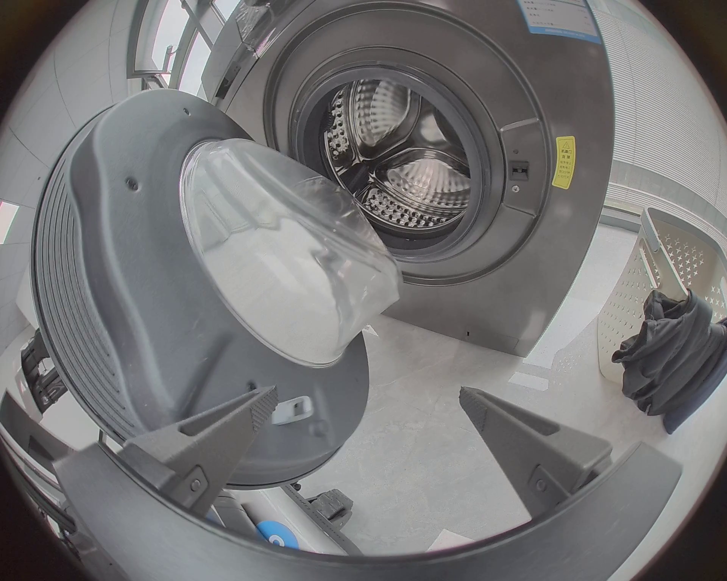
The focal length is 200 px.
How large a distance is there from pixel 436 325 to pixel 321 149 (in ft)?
1.58

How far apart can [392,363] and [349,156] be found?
0.65 metres

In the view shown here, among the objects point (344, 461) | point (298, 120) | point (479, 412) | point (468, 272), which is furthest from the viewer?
point (344, 461)

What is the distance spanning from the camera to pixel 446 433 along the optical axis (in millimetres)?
383

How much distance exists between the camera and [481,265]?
27.3 centimetres

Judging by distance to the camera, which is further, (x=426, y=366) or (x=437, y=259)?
(x=426, y=366)

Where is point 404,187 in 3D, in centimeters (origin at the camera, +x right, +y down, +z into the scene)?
(11.8, -30.4, 53.5)

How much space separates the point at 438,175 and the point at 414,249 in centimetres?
28.6

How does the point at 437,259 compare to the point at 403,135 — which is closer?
the point at 437,259

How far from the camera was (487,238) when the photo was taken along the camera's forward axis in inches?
9.23

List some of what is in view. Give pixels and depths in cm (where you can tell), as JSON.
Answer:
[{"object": "drum", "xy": [401, 165], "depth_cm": 51.1}, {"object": "clothes", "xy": [667, 356]}]

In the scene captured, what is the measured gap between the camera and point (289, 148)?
0.28m

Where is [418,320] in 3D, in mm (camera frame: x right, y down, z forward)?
(155, 85, 545)

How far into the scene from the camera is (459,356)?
49.4 cm

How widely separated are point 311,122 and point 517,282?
395mm

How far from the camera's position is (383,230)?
1.376 ft

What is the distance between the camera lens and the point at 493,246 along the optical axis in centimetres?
23.8

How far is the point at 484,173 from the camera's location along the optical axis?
174 mm
